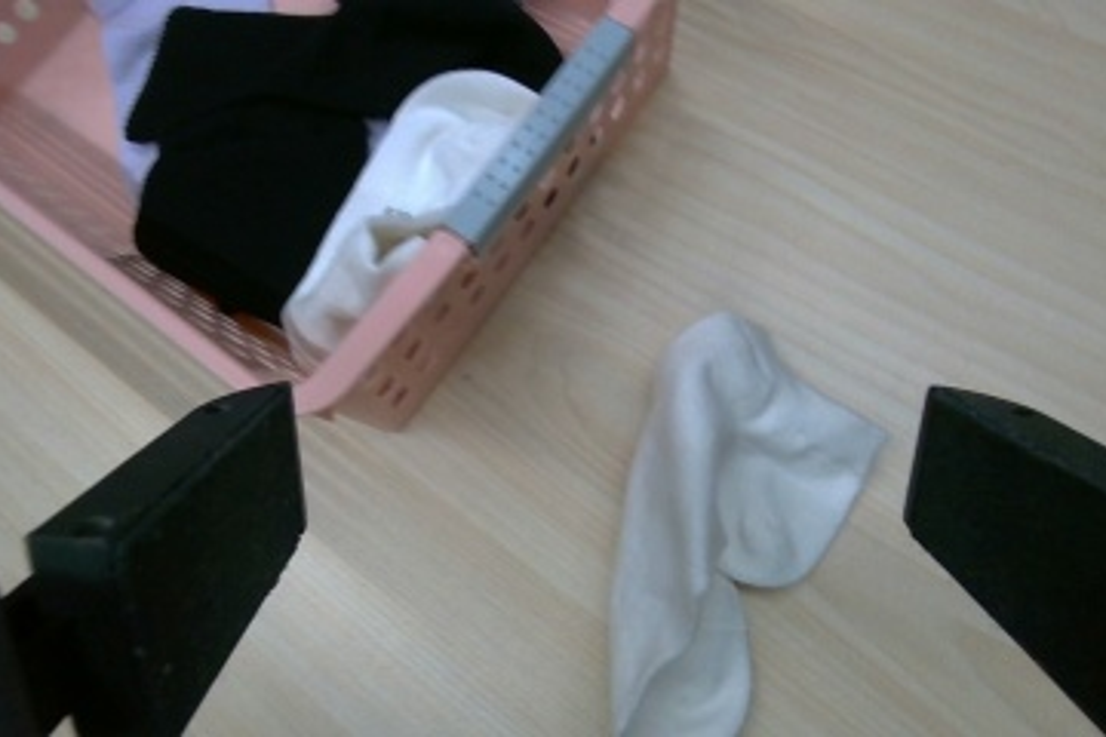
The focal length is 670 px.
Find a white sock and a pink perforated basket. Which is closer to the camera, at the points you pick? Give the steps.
White sock: pixel (751, 462), depth ≈ 22.9 cm
Pink perforated basket: pixel (1, 84), depth ≈ 31.4 cm
Depths: 22.9 < 31.4
Closer to the camera: white sock
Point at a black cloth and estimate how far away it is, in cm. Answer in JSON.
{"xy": [268, 84], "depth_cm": 26.4}
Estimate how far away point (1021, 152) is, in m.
0.249
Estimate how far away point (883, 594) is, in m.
0.214
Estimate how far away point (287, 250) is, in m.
0.251
